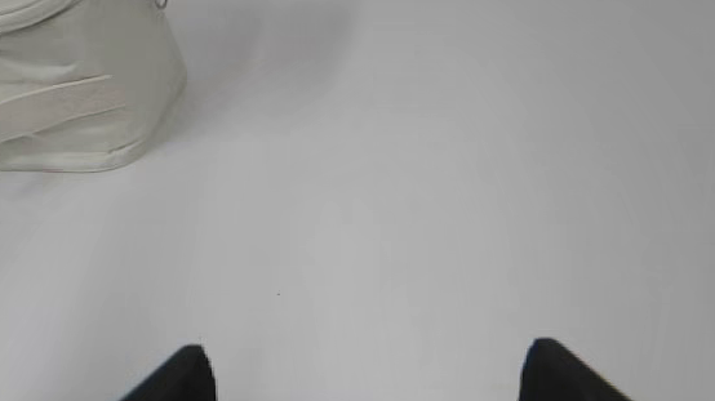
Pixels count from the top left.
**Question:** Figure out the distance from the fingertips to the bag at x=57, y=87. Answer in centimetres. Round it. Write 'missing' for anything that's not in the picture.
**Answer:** 36 centimetres

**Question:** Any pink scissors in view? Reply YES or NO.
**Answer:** NO

